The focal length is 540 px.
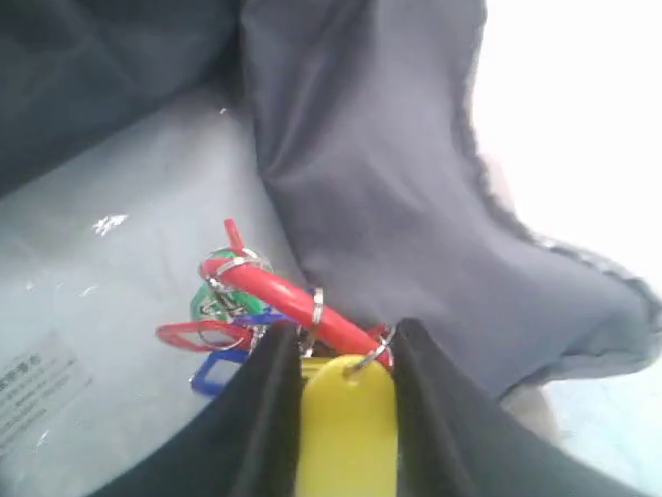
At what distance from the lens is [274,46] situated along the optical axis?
0.299 metres

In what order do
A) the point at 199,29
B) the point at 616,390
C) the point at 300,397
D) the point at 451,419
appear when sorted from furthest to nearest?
the point at 616,390, the point at 199,29, the point at 300,397, the point at 451,419

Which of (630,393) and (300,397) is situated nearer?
(300,397)

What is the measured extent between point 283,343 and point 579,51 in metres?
0.537

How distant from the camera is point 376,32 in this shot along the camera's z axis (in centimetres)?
31.2

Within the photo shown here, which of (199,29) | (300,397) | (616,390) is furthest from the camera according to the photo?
(616,390)

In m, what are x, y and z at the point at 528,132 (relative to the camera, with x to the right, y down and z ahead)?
(0.181, -0.106, 0.493)

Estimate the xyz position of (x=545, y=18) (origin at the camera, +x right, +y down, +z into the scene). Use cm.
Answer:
(20.9, -22.4, 51.9)

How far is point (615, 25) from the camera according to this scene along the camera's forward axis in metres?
0.551

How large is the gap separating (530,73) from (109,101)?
15.41 inches

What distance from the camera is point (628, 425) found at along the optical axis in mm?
476

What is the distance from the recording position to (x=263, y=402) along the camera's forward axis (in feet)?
0.283

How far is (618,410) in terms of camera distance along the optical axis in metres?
0.475

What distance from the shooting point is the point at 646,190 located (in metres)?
0.531

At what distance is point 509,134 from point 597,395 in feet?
0.775

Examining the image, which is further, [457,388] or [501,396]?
[501,396]

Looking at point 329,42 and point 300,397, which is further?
point 329,42

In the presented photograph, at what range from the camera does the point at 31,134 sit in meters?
0.240

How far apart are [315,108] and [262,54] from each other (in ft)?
0.135

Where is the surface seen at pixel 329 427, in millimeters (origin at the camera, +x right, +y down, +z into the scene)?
(0, 34, 107)

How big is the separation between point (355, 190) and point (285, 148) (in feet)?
0.150

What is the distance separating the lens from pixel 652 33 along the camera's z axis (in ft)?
1.866
